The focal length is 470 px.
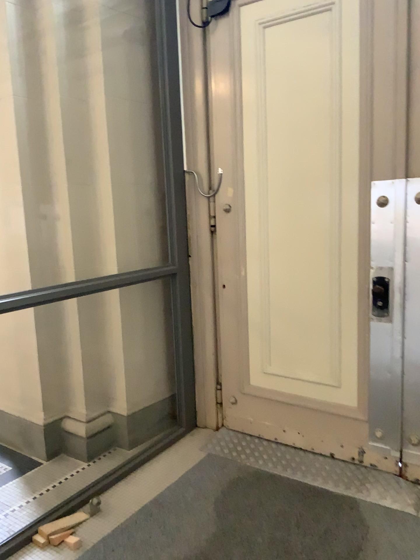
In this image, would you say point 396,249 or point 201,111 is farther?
point 201,111

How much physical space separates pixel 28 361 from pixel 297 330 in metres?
1.72

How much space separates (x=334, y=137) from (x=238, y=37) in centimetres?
86

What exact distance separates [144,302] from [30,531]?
4.69ft

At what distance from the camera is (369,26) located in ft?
7.60

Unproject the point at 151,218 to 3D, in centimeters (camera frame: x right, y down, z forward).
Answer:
(-40, -40, 316)

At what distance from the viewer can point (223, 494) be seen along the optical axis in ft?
8.18

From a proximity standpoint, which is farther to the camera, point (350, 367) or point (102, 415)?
point (102, 415)

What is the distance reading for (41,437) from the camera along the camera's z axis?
294 cm

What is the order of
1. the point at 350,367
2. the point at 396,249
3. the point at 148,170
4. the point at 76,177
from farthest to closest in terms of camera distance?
the point at 148,170 > the point at 76,177 > the point at 350,367 > the point at 396,249

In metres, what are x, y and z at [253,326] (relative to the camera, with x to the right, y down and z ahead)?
(0.27, 0.30, 2.94)

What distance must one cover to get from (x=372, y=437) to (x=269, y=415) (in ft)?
2.11

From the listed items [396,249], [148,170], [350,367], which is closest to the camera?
[396,249]

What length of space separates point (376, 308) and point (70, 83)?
2210mm

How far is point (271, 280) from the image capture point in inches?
112

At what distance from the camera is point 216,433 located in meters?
3.15

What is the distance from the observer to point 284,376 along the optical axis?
2.89 metres

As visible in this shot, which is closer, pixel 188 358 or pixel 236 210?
pixel 236 210

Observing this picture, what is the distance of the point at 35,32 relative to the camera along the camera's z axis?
9.03 ft

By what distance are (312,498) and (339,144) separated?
1.87 meters

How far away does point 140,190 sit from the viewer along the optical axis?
9.94 ft

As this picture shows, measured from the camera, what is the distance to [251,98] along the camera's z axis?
9.01 feet

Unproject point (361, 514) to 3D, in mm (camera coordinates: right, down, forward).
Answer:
(735, 1154, 2289)
